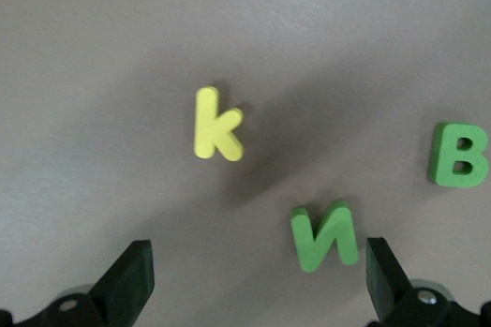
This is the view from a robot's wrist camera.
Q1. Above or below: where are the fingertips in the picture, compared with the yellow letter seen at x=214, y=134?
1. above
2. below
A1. 2. below

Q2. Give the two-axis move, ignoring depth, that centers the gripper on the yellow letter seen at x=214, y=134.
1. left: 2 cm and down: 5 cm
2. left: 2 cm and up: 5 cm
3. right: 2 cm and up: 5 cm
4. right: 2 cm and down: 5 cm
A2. 2. left: 2 cm and up: 5 cm

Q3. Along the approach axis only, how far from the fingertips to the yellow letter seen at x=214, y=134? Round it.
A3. 1 cm

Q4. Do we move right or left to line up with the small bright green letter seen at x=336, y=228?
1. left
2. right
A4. 2. right

